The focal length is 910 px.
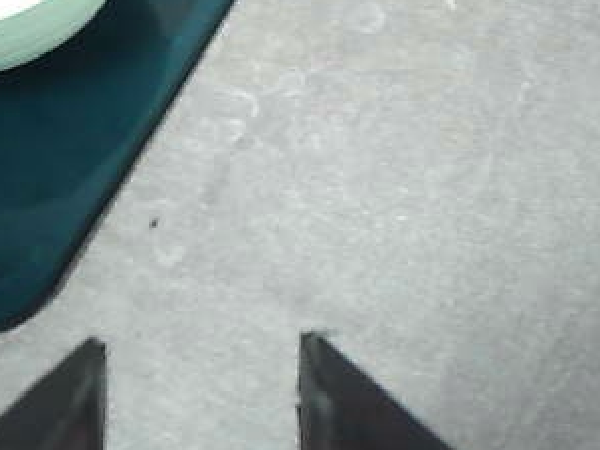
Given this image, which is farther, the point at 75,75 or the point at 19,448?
the point at 75,75

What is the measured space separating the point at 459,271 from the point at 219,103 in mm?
103

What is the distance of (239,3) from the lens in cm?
35.1

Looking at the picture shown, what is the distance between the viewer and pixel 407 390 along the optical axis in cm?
28.6

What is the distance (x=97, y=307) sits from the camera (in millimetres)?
293

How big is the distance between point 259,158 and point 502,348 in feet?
0.329

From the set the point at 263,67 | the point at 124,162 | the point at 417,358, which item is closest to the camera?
the point at 417,358

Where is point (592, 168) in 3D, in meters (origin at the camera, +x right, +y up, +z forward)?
(0.098, 0.020, 0.323)

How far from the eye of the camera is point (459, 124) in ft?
1.080

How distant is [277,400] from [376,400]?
7.05 inches

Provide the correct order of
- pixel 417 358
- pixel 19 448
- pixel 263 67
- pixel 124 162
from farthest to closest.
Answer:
pixel 263 67
pixel 124 162
pixel 417 358
pixel 19 448

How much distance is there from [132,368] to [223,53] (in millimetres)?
125

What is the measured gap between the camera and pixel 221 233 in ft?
1.006

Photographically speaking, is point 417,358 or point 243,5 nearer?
point 417,358

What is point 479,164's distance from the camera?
0.322 meters

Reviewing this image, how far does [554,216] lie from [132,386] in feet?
0.487

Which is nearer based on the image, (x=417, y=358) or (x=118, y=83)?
(x=417, y=358)

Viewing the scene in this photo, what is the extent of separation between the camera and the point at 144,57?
0.333 m

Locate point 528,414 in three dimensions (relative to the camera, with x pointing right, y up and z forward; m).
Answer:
(0.066, -0.055, 0.284)

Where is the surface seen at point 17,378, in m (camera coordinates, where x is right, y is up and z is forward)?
(-0.088, -0.048, 0.281)

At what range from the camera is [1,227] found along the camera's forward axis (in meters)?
0.298

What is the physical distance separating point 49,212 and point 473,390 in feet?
0.479

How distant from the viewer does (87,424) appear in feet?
0.345
